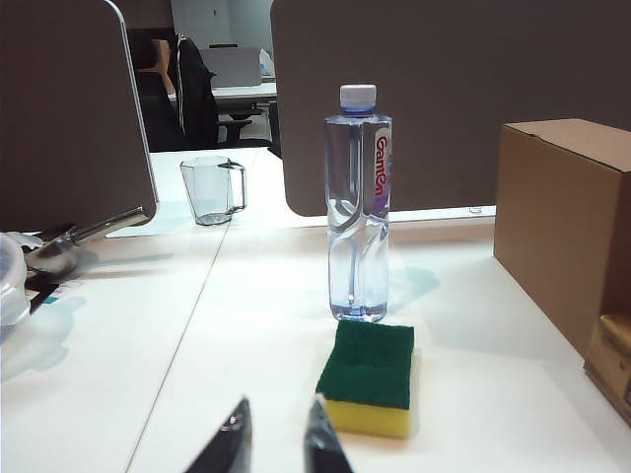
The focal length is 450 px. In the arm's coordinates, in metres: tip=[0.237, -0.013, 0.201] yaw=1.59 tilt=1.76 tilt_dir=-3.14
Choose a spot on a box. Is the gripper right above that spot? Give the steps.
Box: at (562, 227)
Where the gripper would land: below the picture
Error right in the picture ≈ 0.221 m
Error up in the picture ≈ 0.321 m
Picture right, in the arm's axes = (cos(yaw), sin(yaw)) = (cos(1.59), sin(1.59)) = (-0.019, 1.000)
Picture up, in the arm's axes = (-sin(yaw), cos(yaw)) = (-1.000, -0.019)
Move = error right * picture right + error up * picture up = 0.221 * (-0.019, 1.000) + 0.321 * (-1.000, -0.019) = (-0.325, 0.215) m
Goal = tip + move = (0.237, -0.013) + (-0.325, 0.215) = (-0.088, 0.202) m
Length of the move = sqrt((-0.325)^2 + 0.215^2) = 0.390 m
Lined up (within 0.02 m)? 0.390 >= 0.02, so no
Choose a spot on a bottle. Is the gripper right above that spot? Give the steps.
Bottle: at (357, 202)
Where the gripper would land: below the picture
Error right in the picture ≈ 0.035 m
Error up in the picture ≈ 0.324 m
Picture right, in the arm's axes = (cos(yaw), sin(yaw)) = (cos(1.59), sin(1.59)) = (-0.019, 1.000)
Picture up, in the arm's axes = (-sin(yaw), cos(yaw)) = (-1.000, -0.019)
Move = error right * picture right + error up * picture up = 0.035 * (-0.019, 1.000) + 0.324 * (-1.000, -0.019) = (-0.325, 0.029) m
Goal = tip + move = (0.237, -0.013) + (-0.325, 0.029) = (-0.088, 0.016) m
Length of the move = sqrt((-0.325)^2 + 0.029^2) = 0.326 m
Lined up (within 0.02 m)? 0.326 >= 0.02, so no
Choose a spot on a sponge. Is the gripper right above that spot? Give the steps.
Sponge: at (370, 378)
Where the gripper would land: below the picture
Error right in the picture ≈ 0.031 m
Error up in the picture ≈ 0.216 m
Picture right, in the arm's axes = (cos(yaw), sin(yaw)) = (cos(1.59), sin(1.59)) = (-0.019, 1.000)
Picture up, in the arm's axes = (-sin(yaw), cos(yaw)) = (-1.000, -0.019)
Move = error right * picture right + error up * picture up = 0.031 * (-0.019, 1.000) + 0.216 * (-1.000, -0.019) = (-0.217, 0.027) m
Goal = tip + move = (0.237, -0.013) + (-0.217, 0.027) = (0.020, 0.014) m
Length of the move = sqrt((-0.217)^2 + 0.027^2) = 0.219 m
Lined up (within 0.02 m)? 0.219 >= 0.02, so no
